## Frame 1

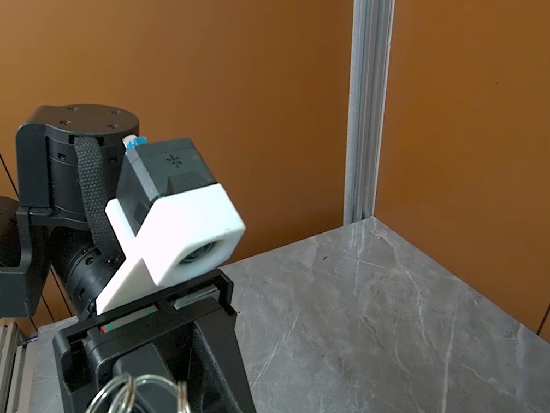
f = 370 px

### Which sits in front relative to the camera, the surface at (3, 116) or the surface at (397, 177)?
surface at (3, 116)

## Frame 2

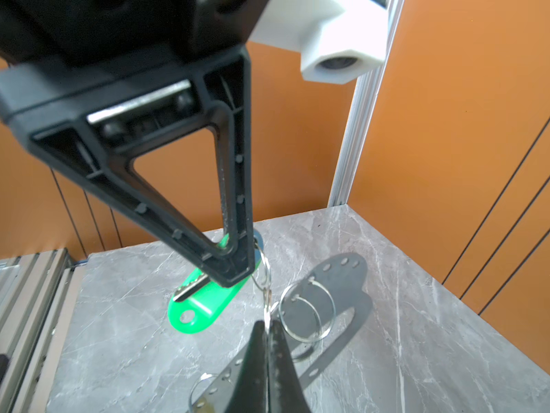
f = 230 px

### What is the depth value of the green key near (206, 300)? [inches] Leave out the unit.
3.9

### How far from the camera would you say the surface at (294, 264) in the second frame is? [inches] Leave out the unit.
20.8

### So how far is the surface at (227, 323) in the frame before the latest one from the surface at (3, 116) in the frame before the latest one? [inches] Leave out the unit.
19.7

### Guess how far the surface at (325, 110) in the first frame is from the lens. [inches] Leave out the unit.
28.3

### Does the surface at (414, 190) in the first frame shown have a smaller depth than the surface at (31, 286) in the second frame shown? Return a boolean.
False

